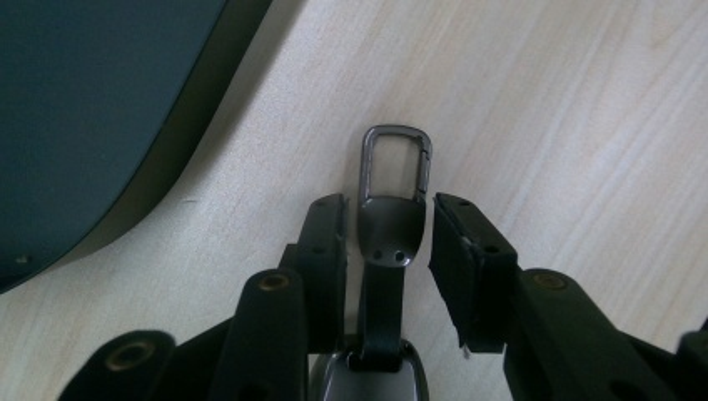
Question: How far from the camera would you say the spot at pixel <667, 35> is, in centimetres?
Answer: 11.6 cm.

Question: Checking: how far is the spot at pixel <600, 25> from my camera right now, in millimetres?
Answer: 114 mm.

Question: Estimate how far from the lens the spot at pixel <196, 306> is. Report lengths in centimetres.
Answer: 11.6 cm.

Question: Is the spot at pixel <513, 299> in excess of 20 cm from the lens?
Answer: No.

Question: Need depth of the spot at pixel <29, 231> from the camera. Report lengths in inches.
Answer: 4.3 in.

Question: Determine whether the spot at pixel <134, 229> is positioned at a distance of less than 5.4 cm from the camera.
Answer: No.

